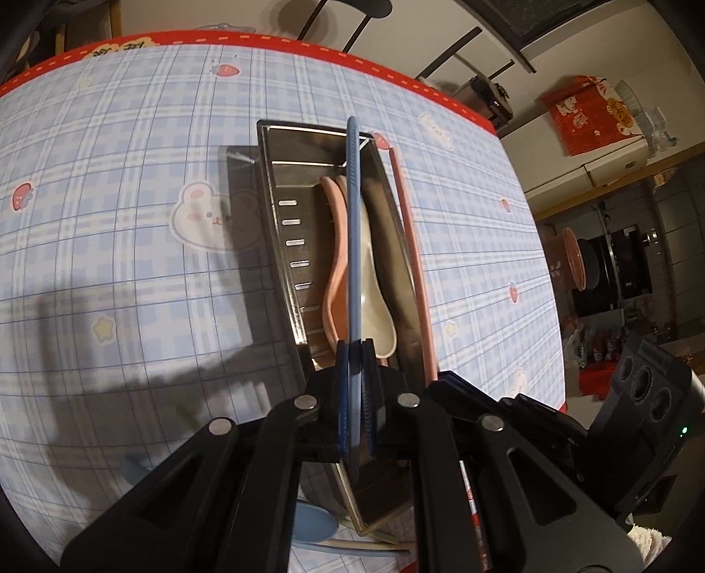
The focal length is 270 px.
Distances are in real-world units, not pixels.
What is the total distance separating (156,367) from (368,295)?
15.0 centimetres

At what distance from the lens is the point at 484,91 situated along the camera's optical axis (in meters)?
0.862

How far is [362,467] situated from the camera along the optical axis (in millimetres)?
174

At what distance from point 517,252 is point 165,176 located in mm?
459

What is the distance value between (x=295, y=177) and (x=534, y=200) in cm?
182.6

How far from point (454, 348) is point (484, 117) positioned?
116.6cm

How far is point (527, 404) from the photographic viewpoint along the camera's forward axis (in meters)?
0.139

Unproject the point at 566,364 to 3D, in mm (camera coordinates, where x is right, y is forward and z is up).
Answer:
(1782, 1671, -676)

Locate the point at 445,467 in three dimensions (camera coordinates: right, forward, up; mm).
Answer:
(23, 52, -45)

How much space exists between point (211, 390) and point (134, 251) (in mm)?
100

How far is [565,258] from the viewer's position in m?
0.769

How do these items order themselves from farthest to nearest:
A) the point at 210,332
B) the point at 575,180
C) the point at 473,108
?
the point at 575,180 → the point at 473,108 → the point at 210,332

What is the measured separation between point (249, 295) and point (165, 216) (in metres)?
0.081

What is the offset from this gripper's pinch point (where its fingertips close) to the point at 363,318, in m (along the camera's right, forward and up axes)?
(0.007, 0.050, 0.011)

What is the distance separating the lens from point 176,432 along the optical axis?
120 millimetres

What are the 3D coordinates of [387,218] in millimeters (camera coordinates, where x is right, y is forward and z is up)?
(26, 196, 48)

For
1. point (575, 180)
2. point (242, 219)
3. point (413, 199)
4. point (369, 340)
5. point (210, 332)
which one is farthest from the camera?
point (575, 180)

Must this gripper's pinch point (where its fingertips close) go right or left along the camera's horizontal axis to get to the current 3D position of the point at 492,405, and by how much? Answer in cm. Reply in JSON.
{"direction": "right", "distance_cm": 7.6}

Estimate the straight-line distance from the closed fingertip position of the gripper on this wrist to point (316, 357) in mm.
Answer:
57

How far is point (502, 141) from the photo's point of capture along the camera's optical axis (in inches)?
58.28

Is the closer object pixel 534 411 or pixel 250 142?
pixel 534 411

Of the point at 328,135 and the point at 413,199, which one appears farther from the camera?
the point at 413,199

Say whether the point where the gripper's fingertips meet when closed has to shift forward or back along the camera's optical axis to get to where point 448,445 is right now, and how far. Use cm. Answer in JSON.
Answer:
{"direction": "back", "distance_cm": 7.2}

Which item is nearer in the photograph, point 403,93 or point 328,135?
point 328,135

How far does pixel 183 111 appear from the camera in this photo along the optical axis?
6.30 inches

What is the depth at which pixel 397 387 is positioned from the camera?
0.292 ft

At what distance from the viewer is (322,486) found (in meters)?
0.156
